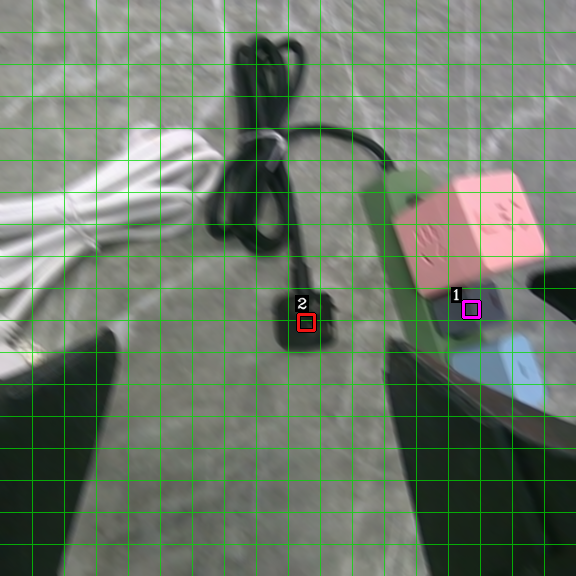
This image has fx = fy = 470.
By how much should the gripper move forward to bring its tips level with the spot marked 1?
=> Around 9.6 cm
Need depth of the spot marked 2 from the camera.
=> Around 28.8 cm
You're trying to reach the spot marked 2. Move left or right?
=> Right
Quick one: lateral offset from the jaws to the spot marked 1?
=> 13.0 cm to the right
